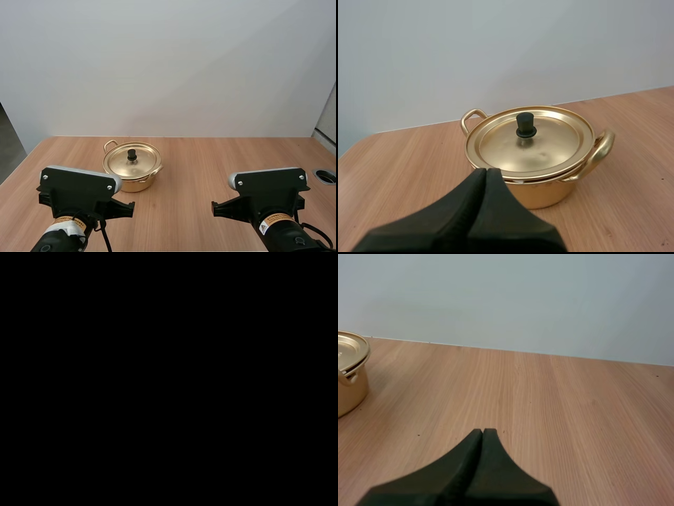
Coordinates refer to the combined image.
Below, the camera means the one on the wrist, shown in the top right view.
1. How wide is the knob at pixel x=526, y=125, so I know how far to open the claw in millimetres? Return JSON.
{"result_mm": 19}
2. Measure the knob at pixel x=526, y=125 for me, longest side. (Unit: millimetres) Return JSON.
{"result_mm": 32}
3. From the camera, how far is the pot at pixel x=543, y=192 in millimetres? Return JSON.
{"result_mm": 219}
